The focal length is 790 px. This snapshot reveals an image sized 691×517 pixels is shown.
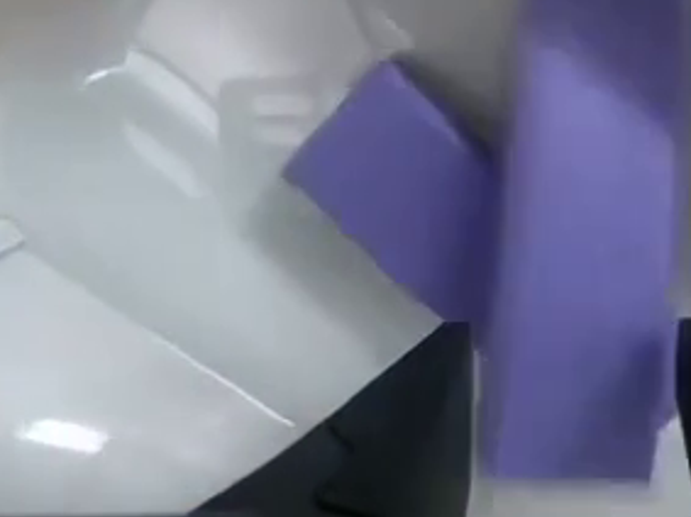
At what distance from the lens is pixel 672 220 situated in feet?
0.348

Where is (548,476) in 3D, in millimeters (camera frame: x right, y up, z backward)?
(28, -30, -107)

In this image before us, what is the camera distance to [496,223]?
0.125 metres

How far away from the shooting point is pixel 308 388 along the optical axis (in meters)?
0.162

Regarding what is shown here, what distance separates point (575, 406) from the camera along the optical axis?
10.6 centimetres

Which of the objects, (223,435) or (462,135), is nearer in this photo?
(462,135)

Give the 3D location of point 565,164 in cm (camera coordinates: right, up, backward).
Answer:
(3.1, 1.3, -10.8)

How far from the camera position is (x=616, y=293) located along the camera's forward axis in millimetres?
106

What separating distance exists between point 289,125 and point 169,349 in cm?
5.1

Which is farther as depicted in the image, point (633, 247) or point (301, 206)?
point (301, 206)

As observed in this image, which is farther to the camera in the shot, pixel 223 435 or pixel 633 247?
pixel 223 435

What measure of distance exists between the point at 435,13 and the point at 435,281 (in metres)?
0.046

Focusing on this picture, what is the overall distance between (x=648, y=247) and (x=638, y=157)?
0.043 feet

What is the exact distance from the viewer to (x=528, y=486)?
11.0 cm

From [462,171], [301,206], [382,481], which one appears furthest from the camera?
[301,206]

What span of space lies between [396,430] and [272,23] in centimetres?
9.0

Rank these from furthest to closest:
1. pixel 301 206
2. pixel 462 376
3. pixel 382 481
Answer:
pixel 301 206
pixel 462 376
pixel 382 481

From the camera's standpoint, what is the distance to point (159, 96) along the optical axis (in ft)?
0.492

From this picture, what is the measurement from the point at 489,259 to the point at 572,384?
27 millimetres

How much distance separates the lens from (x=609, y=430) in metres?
0.106

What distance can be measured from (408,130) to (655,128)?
0.038 meters

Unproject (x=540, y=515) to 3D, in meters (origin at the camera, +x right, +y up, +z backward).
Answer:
(0.041, -0.054, -0.162)

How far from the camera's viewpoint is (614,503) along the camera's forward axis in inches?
6.22
